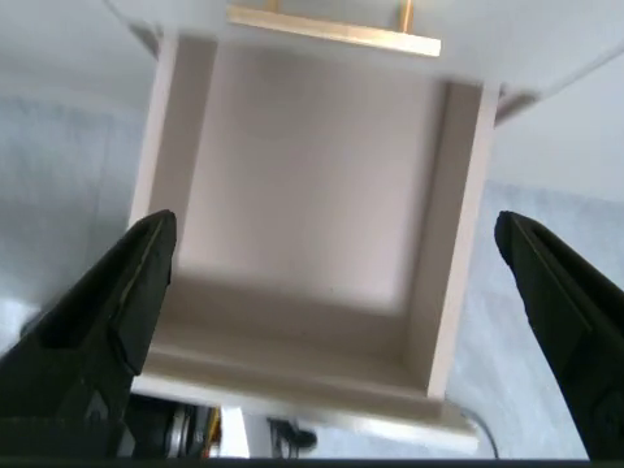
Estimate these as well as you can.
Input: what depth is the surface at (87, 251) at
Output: 948 mm
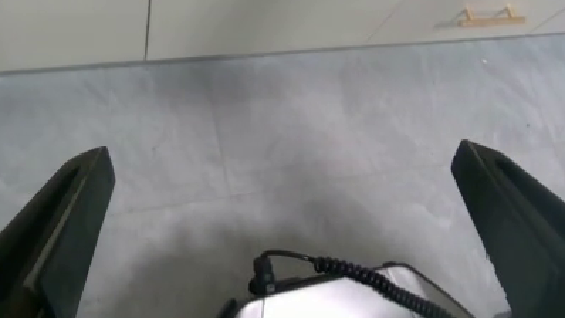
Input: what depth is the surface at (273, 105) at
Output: 901 mm
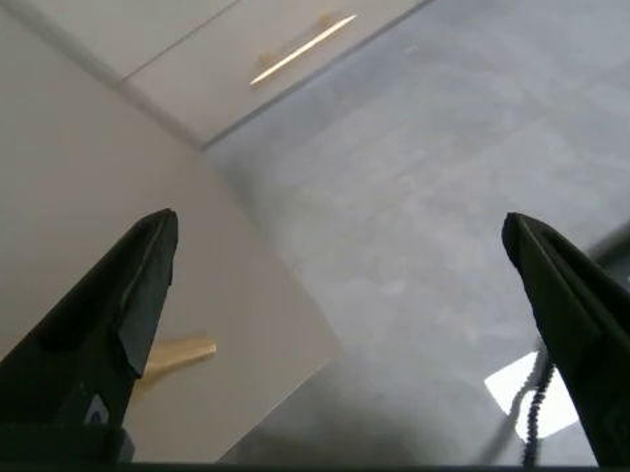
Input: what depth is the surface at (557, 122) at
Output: 694 mm
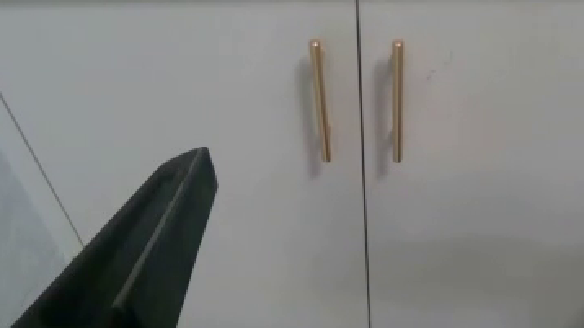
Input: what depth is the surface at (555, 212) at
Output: 644 mm
